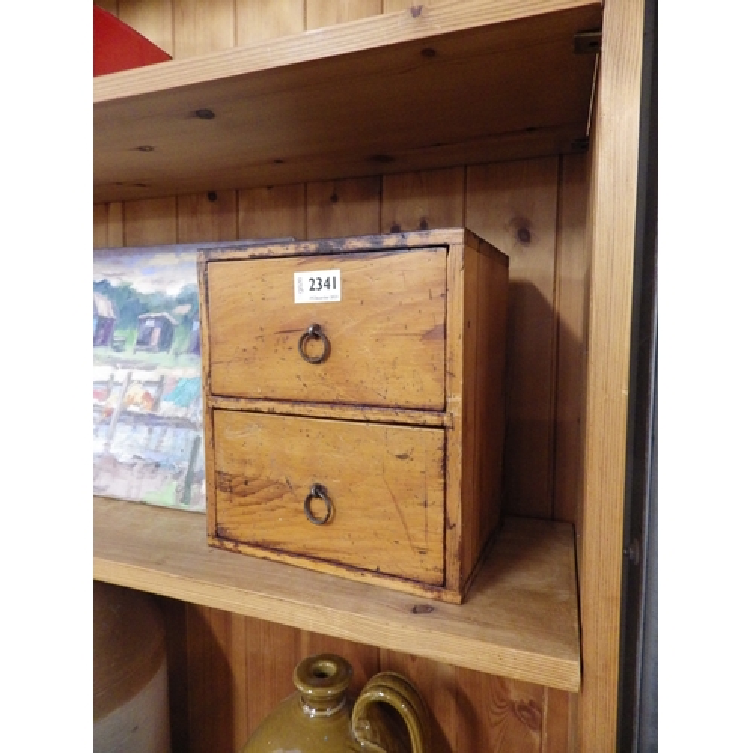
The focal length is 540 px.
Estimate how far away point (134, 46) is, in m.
0.723
